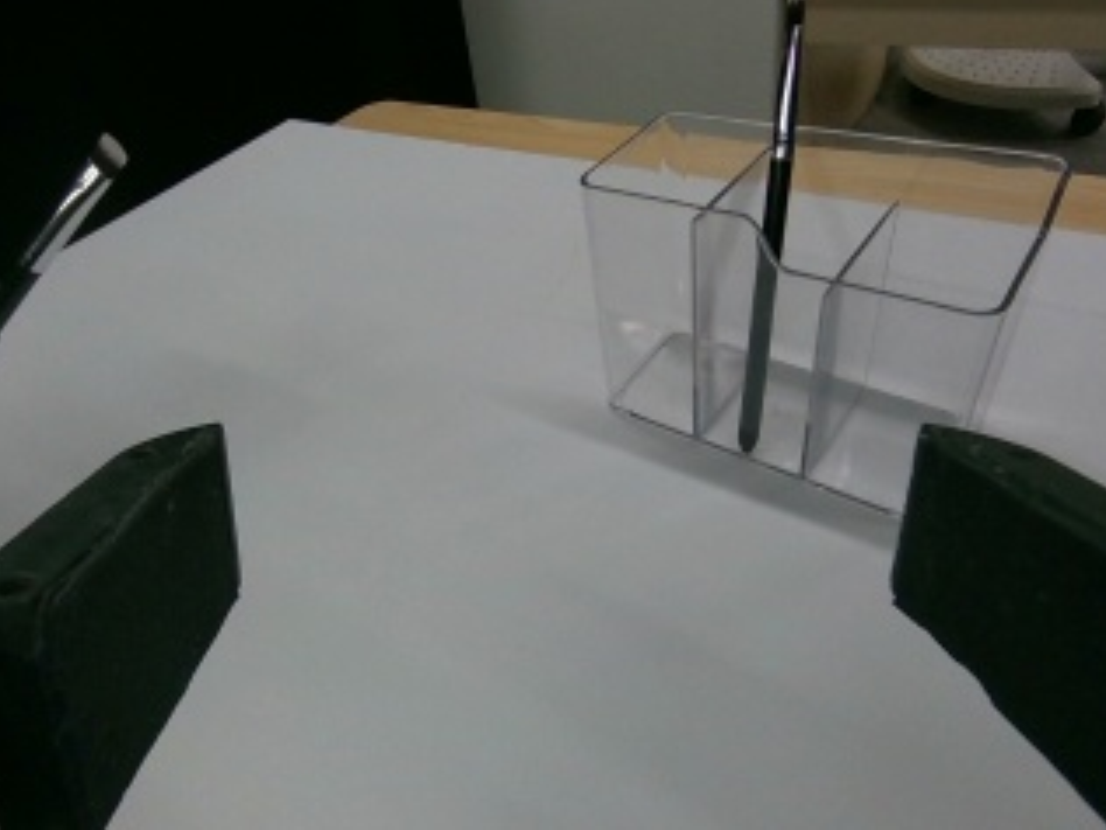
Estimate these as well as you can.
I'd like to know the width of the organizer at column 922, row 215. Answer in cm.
About 12.6 centimetres, judging by the image.
